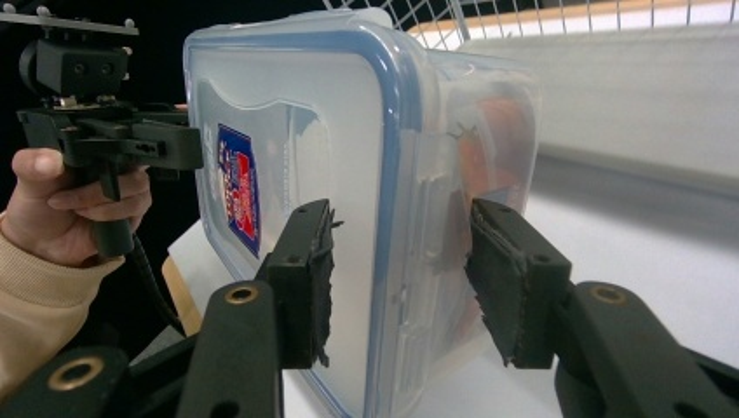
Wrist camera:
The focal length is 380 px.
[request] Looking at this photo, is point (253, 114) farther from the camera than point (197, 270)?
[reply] no
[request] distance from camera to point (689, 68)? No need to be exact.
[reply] Approximately 28 centimeters.
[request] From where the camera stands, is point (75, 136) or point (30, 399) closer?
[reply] Point (30, 399) is closest.
